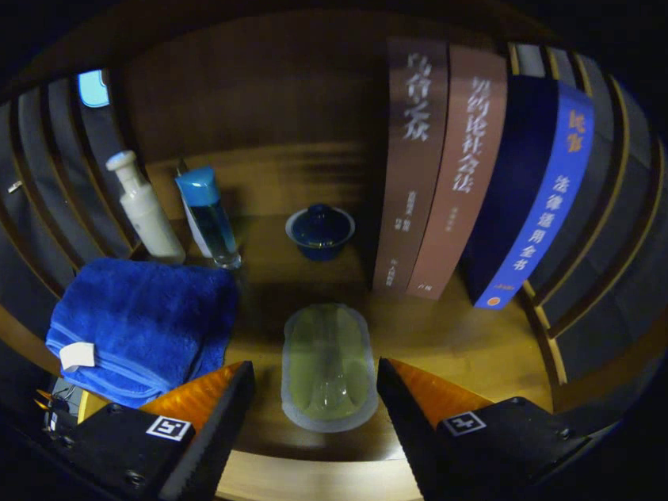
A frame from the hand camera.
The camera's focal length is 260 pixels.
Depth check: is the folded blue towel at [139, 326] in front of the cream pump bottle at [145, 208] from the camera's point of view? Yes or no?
yes

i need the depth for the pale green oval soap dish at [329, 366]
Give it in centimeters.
around 15.8 cm

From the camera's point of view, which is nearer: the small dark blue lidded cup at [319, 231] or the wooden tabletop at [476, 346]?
the wooden tabletop

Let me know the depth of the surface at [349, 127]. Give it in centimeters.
around 27.6 cm

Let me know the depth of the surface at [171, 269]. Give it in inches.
around 8.2 in

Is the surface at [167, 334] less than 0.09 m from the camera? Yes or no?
no

